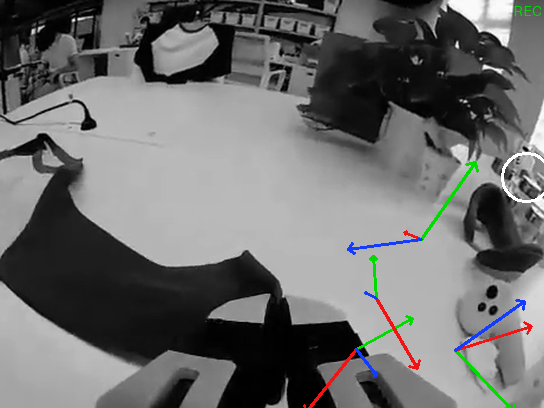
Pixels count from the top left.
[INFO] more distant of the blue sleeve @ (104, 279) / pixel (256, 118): Pixel (256, 118).
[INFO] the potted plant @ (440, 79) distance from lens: 299 mm.
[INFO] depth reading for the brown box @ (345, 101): 576 mm.
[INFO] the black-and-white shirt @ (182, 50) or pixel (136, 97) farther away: The black-and-white shirt @ (182, 50).
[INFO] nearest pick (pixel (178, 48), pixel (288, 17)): Pixel (178, 48).
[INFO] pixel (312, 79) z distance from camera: 2387 mm.
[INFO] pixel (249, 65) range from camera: 1997 mm.
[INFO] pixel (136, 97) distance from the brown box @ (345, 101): 597 mm.
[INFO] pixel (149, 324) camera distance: 138 mm.
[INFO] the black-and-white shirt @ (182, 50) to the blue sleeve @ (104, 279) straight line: 1034 mm.
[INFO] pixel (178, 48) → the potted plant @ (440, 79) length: 999 mm.
